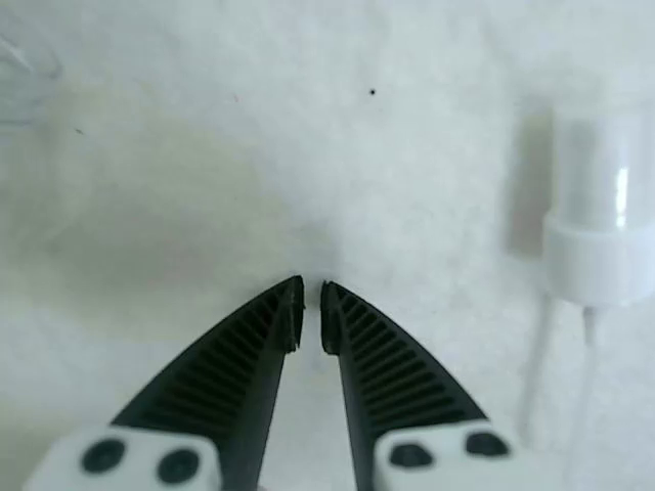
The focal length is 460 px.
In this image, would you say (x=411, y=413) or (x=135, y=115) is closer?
(x=411, y=413)

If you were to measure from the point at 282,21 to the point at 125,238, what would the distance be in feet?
0.264

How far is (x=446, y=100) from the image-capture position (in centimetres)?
12.9

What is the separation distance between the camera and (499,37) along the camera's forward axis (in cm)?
12.3

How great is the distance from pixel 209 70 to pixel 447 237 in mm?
85

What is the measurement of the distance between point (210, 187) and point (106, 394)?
9.0 centimetres

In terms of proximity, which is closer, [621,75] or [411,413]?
[411,413]

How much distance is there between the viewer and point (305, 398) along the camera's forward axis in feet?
0.556

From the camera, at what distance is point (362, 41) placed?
0.404 feet

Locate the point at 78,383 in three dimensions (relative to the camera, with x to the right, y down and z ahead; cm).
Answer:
(-9.3, 4.9, 16.7)

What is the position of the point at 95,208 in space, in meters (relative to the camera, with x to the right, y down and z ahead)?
(-0.073, -0.011, 0.141)

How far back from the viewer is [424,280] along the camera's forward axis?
0.495 ft

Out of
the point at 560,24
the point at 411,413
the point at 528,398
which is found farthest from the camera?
the point at 528,398

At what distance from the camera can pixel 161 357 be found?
0.162 m

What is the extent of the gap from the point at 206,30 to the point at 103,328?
0.337ft

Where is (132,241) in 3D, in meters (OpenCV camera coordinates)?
(-0.064, -0.001, 0.145)

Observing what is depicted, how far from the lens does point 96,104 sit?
0.129 meters

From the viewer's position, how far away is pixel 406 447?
0.243ft

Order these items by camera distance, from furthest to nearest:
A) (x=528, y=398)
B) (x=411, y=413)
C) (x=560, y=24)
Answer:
(x=528, y=398)
(x=560, y=24)
(x=411, y=413)

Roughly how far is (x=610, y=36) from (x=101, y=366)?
0.189 m

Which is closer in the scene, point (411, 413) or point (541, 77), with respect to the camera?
point (411, 413)

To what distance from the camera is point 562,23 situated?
0.122m

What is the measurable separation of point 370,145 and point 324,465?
126 mm
